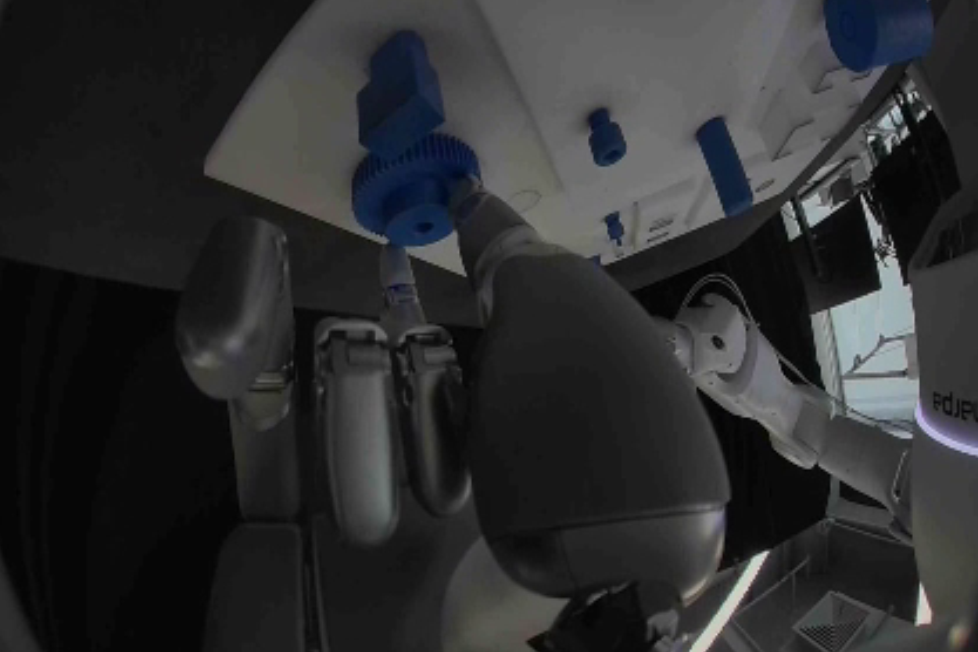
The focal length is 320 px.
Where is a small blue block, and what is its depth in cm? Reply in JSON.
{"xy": [399, 104], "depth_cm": 7.1}
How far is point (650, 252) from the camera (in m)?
0.40
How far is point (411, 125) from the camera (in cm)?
7.7
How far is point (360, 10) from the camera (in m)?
0.07
